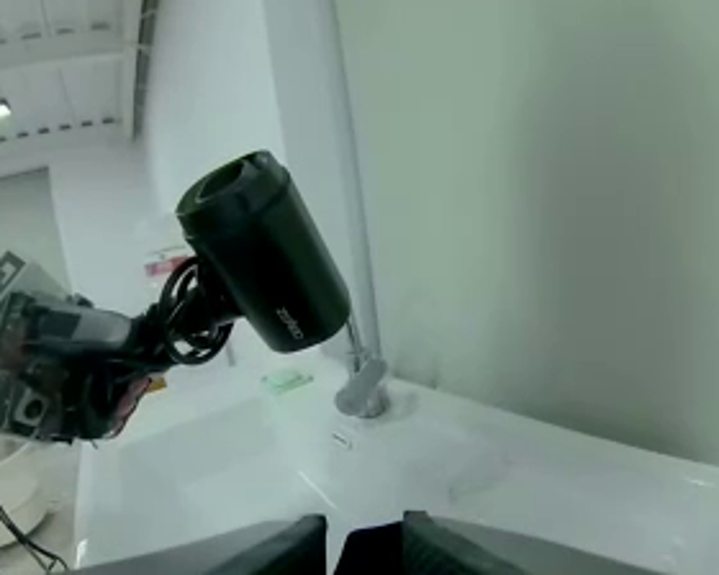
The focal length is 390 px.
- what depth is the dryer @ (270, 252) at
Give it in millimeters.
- I'd say 248 mm.
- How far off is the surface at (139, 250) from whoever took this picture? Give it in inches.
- About 61.0 in.
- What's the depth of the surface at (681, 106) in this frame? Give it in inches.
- Approximately 12.8 in.
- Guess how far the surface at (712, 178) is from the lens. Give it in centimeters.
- About 31.5 cm from the camera.
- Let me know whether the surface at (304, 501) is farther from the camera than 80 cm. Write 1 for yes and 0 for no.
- 0
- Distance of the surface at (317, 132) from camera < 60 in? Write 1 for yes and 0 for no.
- 1
